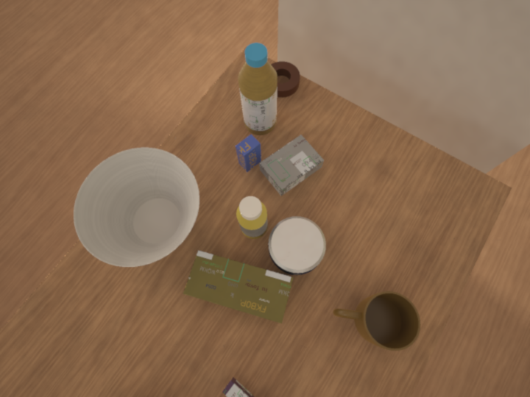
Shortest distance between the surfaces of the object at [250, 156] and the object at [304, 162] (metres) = 0.011
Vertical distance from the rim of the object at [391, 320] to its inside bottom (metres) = 0.056
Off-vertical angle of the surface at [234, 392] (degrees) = 90
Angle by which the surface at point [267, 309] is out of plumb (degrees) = 90
